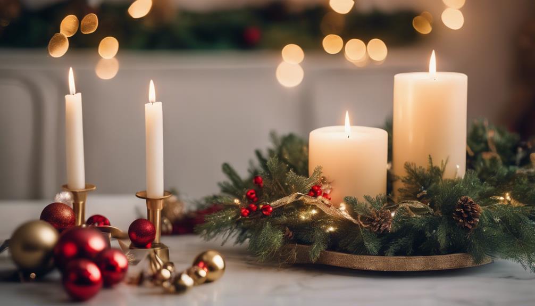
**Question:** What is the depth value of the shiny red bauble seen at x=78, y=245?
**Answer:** 892 mm

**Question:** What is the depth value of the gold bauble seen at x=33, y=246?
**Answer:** 897 mm

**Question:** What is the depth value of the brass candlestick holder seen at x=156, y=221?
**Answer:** 983 mm

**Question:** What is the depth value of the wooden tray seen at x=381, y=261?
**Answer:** 948 mm

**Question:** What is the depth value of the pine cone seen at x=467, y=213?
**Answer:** 953 mm

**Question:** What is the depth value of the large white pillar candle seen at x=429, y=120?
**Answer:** 1051 mm

